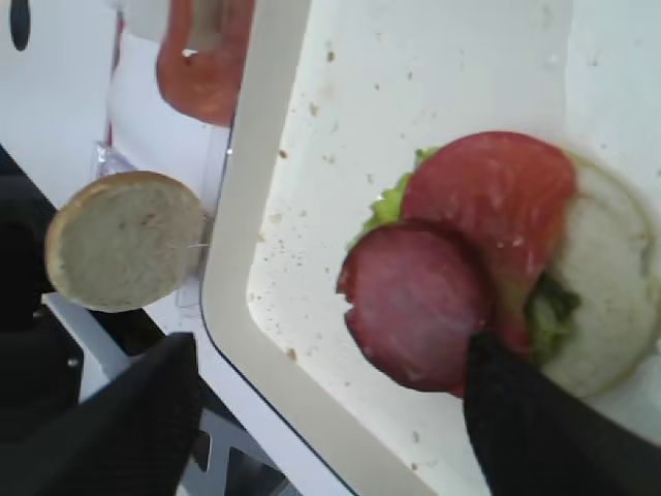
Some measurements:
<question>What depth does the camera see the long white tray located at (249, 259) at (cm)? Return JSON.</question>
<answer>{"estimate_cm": 27.5}</answer>
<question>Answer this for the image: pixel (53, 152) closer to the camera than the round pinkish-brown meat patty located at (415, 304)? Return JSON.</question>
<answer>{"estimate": false}</answer>
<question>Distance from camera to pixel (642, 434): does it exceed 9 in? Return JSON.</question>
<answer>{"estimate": false}</answer>
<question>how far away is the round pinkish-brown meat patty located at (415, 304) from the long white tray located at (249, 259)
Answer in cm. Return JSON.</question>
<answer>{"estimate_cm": 13.6}</answer>
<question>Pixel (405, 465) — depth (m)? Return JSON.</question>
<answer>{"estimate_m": 0.220}</answer>
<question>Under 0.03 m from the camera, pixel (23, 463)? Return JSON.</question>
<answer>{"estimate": false}</answer>
